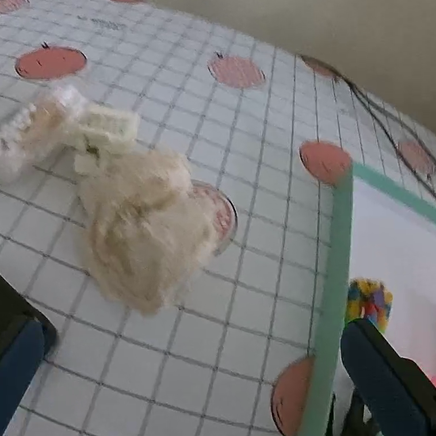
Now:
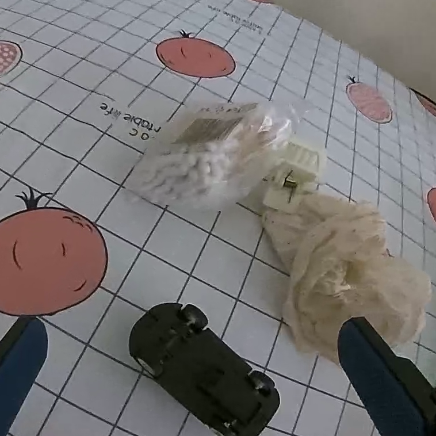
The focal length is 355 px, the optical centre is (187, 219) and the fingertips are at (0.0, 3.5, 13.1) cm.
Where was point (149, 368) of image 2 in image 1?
out of view
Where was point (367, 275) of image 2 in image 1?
[150, 215]
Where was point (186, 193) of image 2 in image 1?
out of view
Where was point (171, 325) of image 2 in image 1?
out of view
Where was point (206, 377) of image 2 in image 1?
out of view
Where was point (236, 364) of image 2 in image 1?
[11, 297]
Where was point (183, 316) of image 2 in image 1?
out of view
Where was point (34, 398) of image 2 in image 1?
out of view
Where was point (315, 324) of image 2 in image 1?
[121, 275]
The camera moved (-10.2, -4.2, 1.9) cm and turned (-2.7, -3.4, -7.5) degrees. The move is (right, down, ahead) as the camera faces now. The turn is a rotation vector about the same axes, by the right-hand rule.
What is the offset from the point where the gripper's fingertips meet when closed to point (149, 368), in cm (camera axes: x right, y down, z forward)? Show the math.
Same point in image 1: out of view, so can't triangulate
Depth by eye ≈ 13.8 cm
Right of the camera ≈ -1.6 cm
Down from the camera ≈ 6.2 cm
Offset = (right, down, depth) - fingertips = (-1.6, 6.2, 13.8) - (0.0, 3.5, 13.1) = (-1.6, 2.7, 0.7) cm
Between the fingers? no
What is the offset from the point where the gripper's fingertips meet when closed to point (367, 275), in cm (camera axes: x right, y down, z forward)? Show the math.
Same point in image 1: (150, 215)
Lens distortion: too large to triangulate
Depth by eye ≈ 16.4 cm
Right of the camera ≈ 9.2 cm
Down from the camera ≈ 2.9 cm
Offset = (right, down, depth) - fingertips = (9.2, 2.9, 16.4) - (0.0, 3.5, 13.1) = (9.2, -0.6, 3.3) cm
Between the fingers? no
